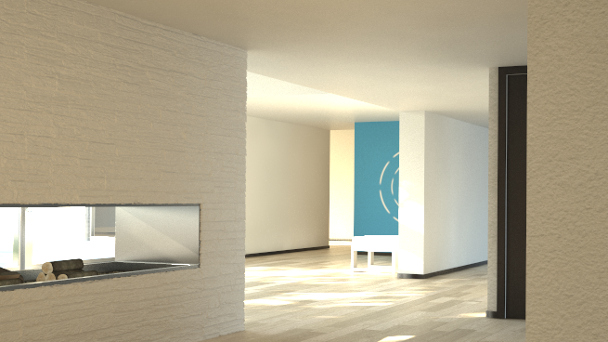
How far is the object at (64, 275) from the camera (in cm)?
471.4
